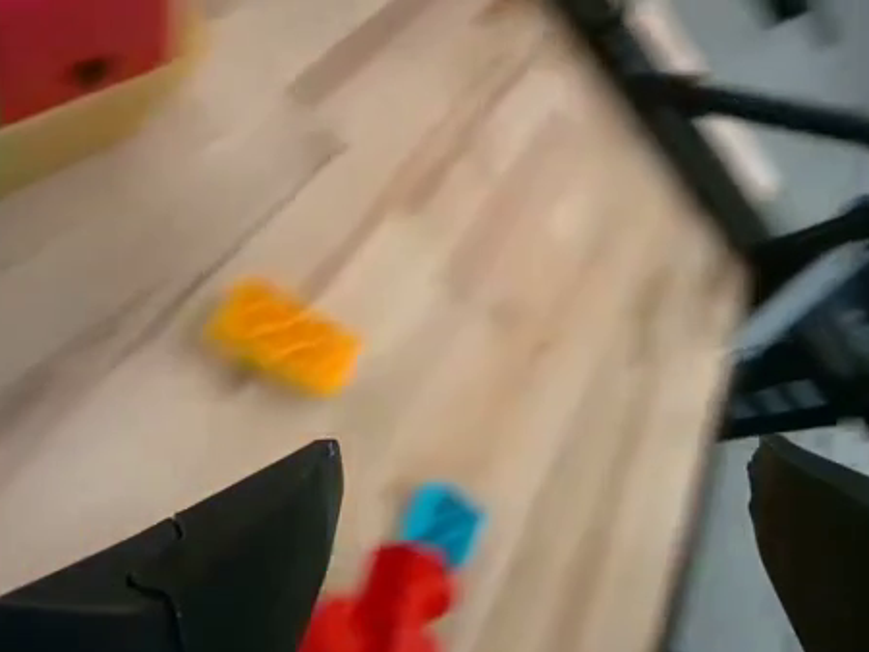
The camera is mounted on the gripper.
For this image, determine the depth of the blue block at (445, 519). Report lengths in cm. The blue block at (445, 519) appears at a camera distance of 31 centimeters.
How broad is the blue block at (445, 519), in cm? From the image, the width of the blue block at (445, 519) is estimated at 4 centimeters.
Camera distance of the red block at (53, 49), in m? The camera is separated from the red block at (53, 49) by 0.20 meters.
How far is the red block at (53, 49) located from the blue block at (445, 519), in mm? The actual distance between the red block at (53, 49) and the blue block at (445, 519) is close to 245 millimeters.
